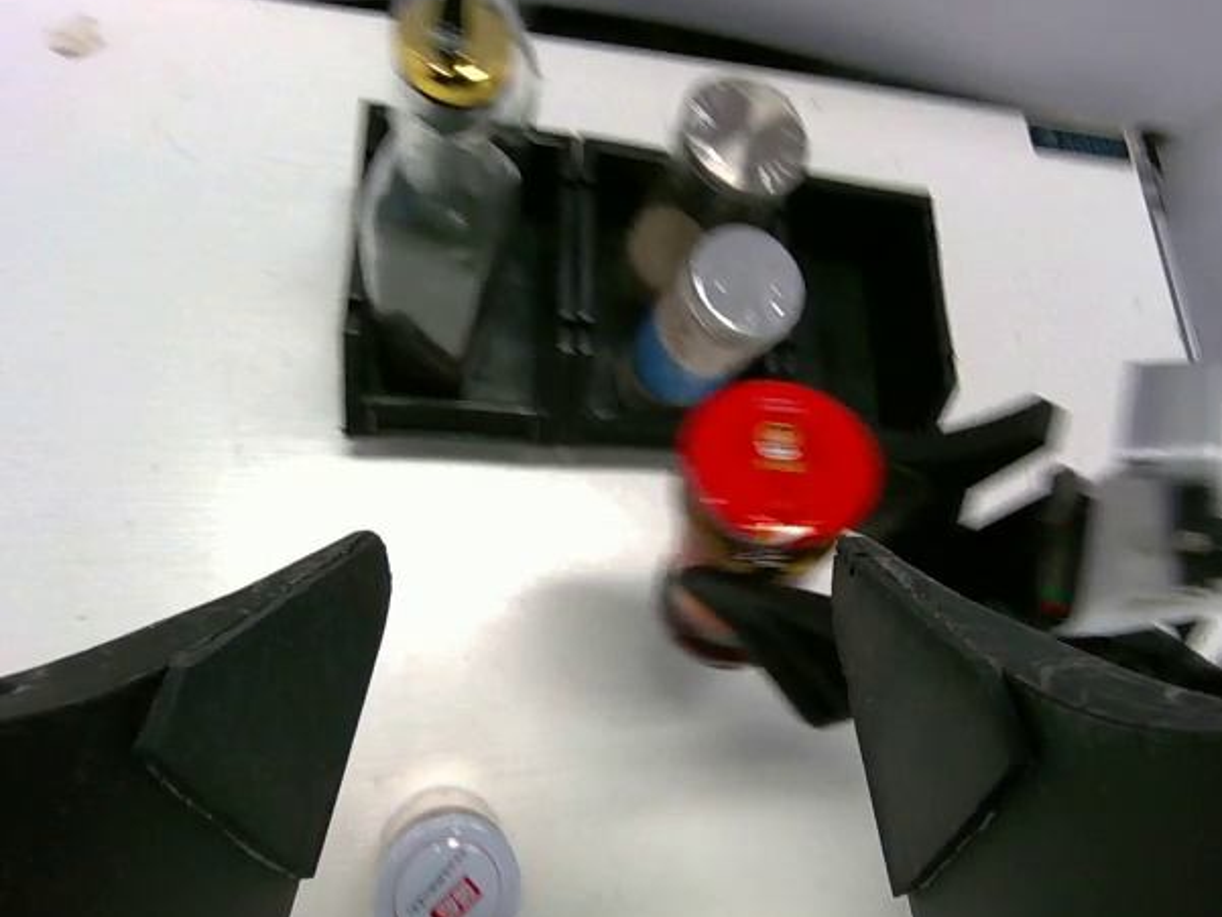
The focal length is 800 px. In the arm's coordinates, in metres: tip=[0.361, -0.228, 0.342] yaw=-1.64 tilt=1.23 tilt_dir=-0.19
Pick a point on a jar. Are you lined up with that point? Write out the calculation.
Jar: at (739, 155)
Going straight down, the gripper lands at: (451, 672)
Offset right in the image ≈ 0.108 m
Offset up in the image ≈ 0.243 m
Image right, in the arm's axes = (cos(yaw), sin(yaw)) = (cos(-1.64), sin(-1.64)) = (-0.069, -0.998)
Image up, in the arm's axes = (-sin(yaw), cos(yaw)) = (0.998, -0.069)
Move = offset right × image right + offset up × image up = 0.108 × (-0.069, -0.998) + 0.243 × (0.998, -0.069) = (0.235, -0.125) m
Target = tip + move = (0.361, -0.228) + (0.235, -0.125) = (0.596, -0.353) m
Length of the move = √(0.235² + (-0.125)²) = 0.266 m
Lined up (within 0.02 m)? 0.266 ≥ 0.02, so no
